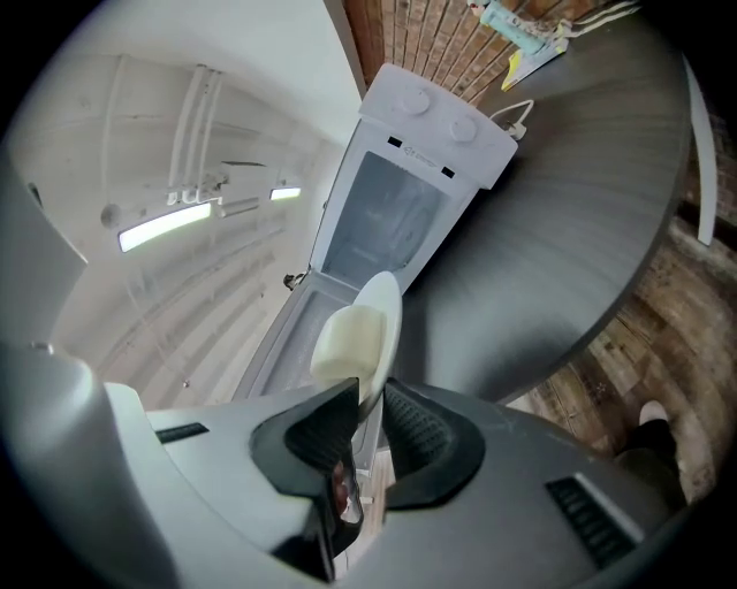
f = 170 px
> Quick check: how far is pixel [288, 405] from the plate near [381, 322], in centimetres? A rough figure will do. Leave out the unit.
8
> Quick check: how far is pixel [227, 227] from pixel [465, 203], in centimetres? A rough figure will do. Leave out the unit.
393
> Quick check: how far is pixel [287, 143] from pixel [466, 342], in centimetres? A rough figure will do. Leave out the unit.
424
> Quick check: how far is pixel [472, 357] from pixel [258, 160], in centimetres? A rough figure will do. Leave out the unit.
370
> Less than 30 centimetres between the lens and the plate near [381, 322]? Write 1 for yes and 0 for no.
1
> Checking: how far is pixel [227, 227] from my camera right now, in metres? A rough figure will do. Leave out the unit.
2.65
